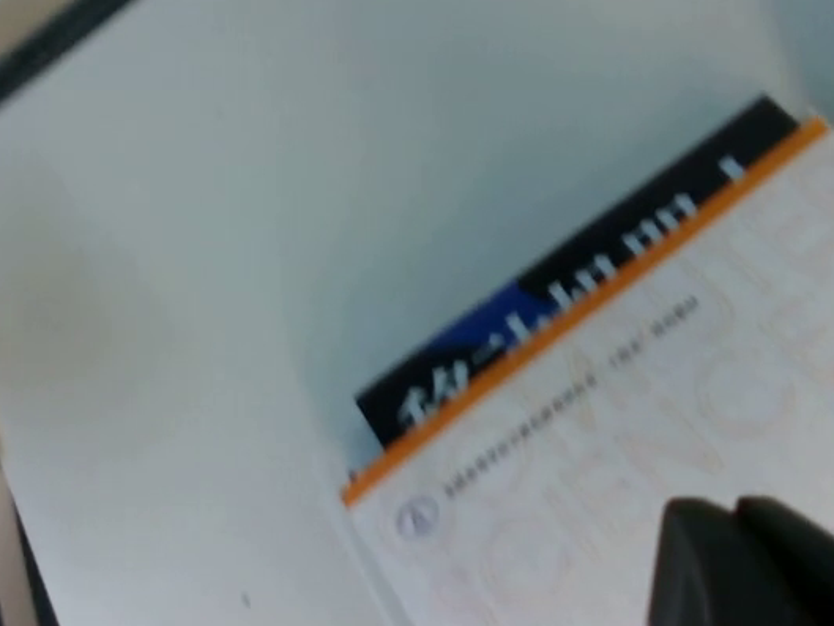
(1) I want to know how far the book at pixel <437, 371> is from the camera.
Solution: 33.4 centimetres or so.
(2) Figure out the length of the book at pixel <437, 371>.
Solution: It comes to about 17.2 centimetres.
